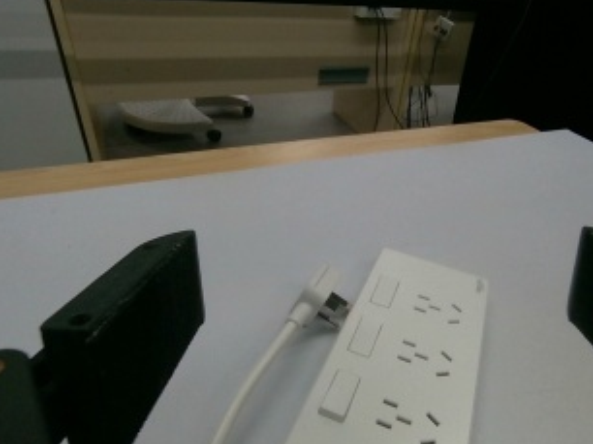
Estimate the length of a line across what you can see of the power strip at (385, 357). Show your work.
Actual size: about 8.6 cm
Edges: (332, 351), (476, 368)
Apparent size = sqrt((476 - 332)^2 + (368 - 351)^2) = 145 px
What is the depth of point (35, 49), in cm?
111.0
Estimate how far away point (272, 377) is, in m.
0.26
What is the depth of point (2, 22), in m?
1.05
